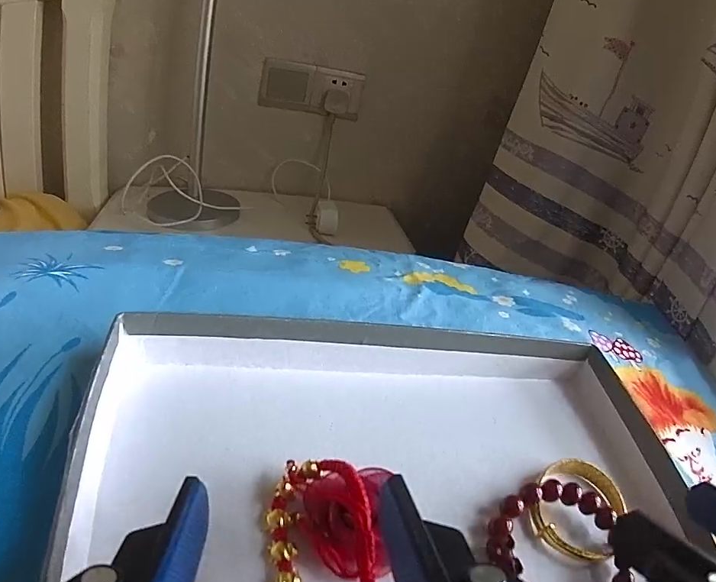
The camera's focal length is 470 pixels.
Prompt: How much farther off is point (237, 241) than point (359, 383), in cm? Return JSON.
Response: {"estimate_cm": 10.2}

Prompt: what is distance of point (502, 202) to the camera
Measure in cm. Return JSON.
Response: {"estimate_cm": 65.2}

Prompt: Could you check which is nearer to the camera, point (75, 139) or point (265, 456)? Return JSON.
Response: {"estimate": "point (265, 456)"}

Prompt: Please report the distance between the lens and point (304, 444). Measure in cm. Return JSON.
Response: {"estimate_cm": 20.6}

Prompt: Along the viewing direction, how far away is point (46, 116), in cm? Return JSON.
Response: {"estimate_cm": 66.0}

Prompt: Could you work out the distance between point (304, 444) and point (237, 241), in cm? Return JSON.
Response: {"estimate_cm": 19.4}

Prompt: Estimate the distance that separates point (265, 456) and point (46, 116). Measure in cm. Return JSON.
Response: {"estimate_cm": 78.7}

